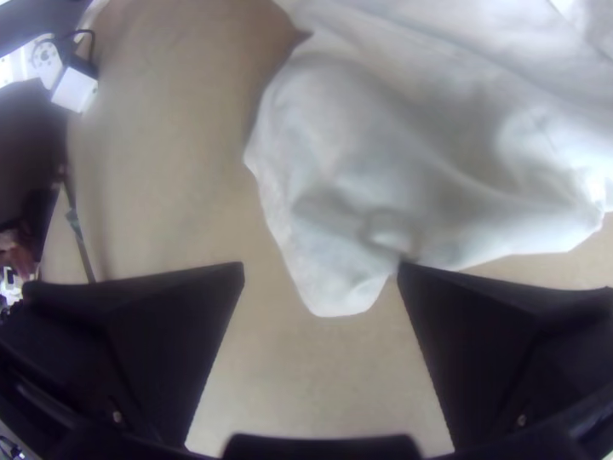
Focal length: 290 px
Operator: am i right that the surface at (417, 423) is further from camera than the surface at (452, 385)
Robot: Yes
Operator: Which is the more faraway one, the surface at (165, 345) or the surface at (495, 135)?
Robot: The surface at (495, 135)
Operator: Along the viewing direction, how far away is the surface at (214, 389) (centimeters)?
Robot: Around 17.3 cm
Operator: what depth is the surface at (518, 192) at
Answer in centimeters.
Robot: Around 10.3 cm
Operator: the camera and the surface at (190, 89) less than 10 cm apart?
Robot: No
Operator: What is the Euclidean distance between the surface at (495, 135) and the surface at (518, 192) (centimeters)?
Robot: Around 2.8 cm
